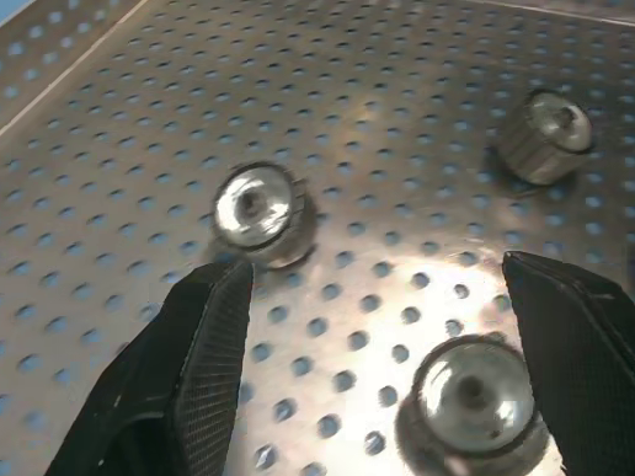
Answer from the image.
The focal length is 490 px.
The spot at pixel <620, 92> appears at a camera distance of 23 cm.
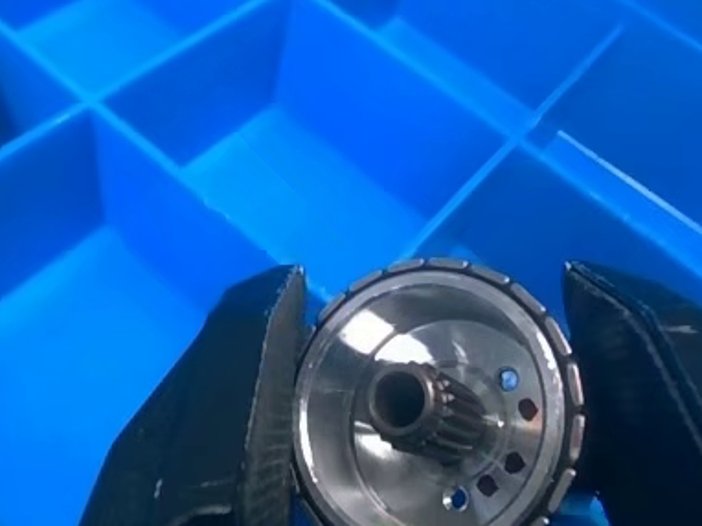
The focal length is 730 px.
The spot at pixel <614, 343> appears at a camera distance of 9 cm.
